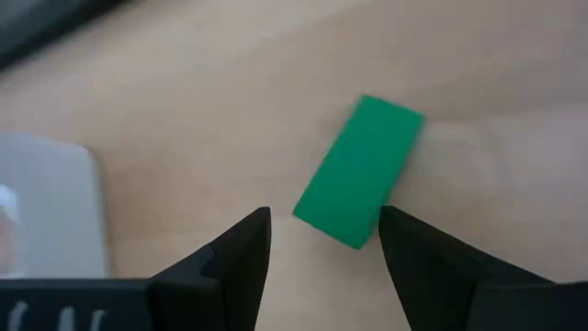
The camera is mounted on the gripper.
Query: Am I right that the green block is wider than 60mm?
Result: no
Query: How long is the green block in actual size (mm)?
Result: 59
Query: Find the distance between the green block and the camera. Use mm.
Result: 120
